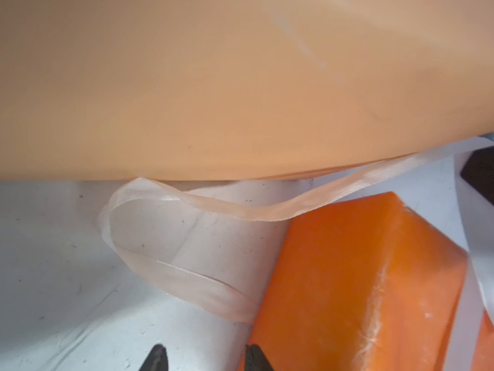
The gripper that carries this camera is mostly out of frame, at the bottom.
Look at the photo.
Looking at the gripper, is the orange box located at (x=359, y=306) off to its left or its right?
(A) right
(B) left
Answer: (A) right
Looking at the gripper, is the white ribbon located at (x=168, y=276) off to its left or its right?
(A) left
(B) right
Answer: (A) left
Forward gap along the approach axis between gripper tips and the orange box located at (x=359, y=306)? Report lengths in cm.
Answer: 1.9 centimeters
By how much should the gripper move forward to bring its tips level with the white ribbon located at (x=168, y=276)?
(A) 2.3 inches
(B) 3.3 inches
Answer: (A) 2.3 inches
